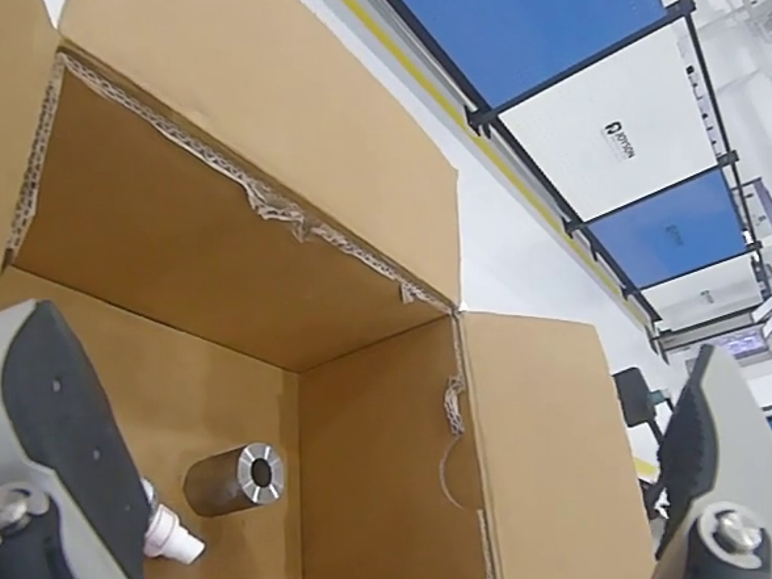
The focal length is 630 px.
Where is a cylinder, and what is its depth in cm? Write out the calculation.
Pixel: (235, 479)
Edge pixels: (184, 492), (283, 467)
Span in the image = sqrt((283 - 184)^2 + (492 - 467)^2) = 102 px
Real span ≈ 6.2 cm
Distance from the camera = focal length * real span / span in the image = 630 * 6.2 / 102 = 38.3 cm
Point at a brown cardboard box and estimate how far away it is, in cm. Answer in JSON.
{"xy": [217, 176], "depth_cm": 29.5}
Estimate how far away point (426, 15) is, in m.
2.73
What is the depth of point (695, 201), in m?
3.99
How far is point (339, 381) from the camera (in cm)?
48.7
